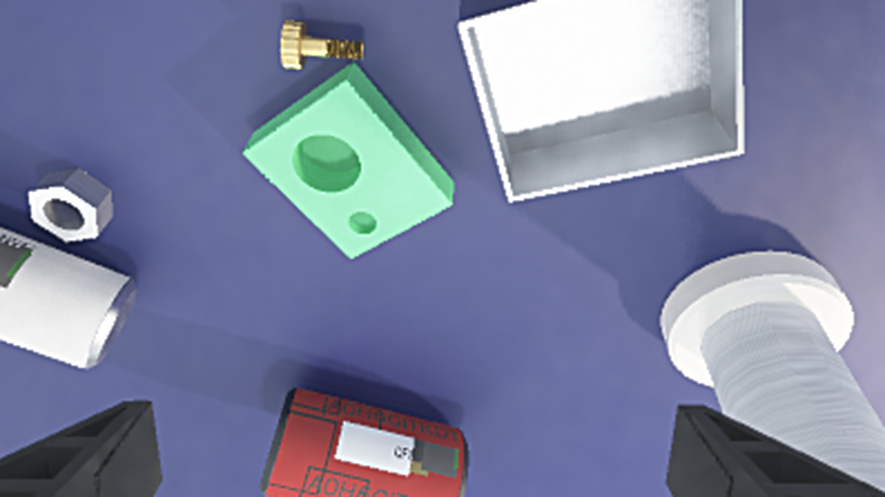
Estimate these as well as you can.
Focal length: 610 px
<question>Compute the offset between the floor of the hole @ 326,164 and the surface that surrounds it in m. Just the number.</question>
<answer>0.02</answer>
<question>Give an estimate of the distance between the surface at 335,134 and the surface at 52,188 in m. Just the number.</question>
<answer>0.15</answer>
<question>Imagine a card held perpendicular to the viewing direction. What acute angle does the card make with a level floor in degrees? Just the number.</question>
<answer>41</answer>
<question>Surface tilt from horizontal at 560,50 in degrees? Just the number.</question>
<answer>0</answer>
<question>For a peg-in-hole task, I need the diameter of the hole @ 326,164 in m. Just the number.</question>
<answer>0.03</answer>
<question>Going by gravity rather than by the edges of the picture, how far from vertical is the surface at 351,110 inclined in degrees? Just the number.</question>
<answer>89</answer>
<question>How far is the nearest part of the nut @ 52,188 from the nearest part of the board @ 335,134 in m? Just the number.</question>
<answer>0.09</answer>
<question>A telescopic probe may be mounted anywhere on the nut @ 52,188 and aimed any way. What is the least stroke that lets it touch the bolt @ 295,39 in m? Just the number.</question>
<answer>0.13</answer>
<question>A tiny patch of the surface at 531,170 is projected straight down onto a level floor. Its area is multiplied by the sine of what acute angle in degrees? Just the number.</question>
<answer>0</answer>
